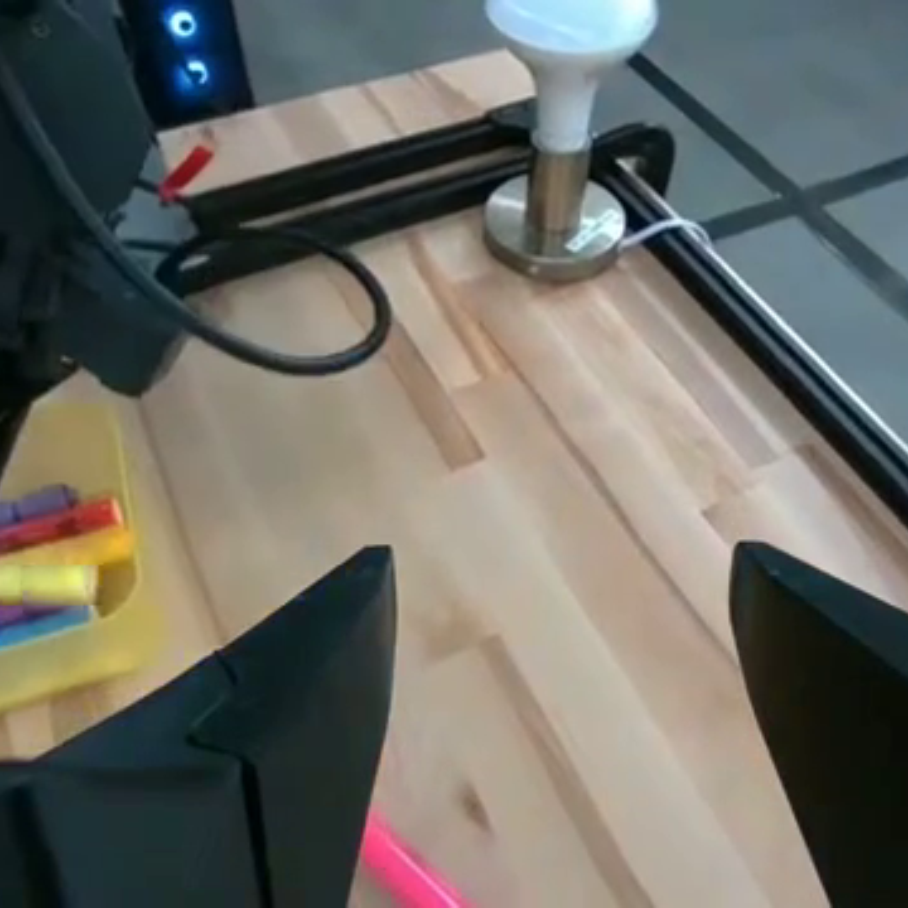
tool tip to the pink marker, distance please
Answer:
279 millimetres
